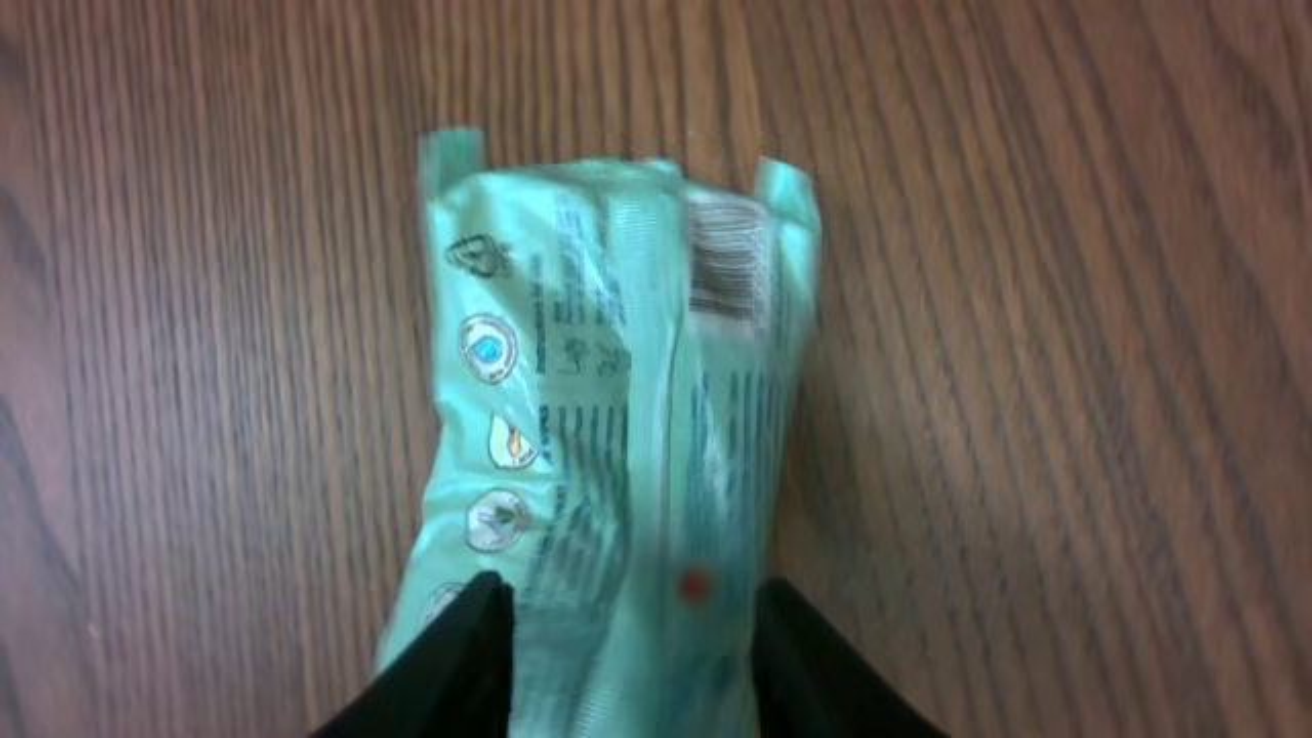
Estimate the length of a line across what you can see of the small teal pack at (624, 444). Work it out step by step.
Real size ≈ 6.2 cm
Opposite edges: (443, 429), (780, 457)
Apparent size = √((780 − 443)² + (457 − 429)²) = 338 px
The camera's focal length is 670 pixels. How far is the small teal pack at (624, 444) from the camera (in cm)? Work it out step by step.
Distance from the camera = focal length × real size ÷ apparent size = 670 × 6.2 ÷ 338 = 12.3 cm
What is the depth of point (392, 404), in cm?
15.0
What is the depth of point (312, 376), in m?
0.150
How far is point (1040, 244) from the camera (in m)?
0.147
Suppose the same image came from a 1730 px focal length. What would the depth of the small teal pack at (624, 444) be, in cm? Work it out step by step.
Distance from the camera = focal length × real size ÷ apparent size = 1730 × 6.2 ÷ 338 = 31.7 cm
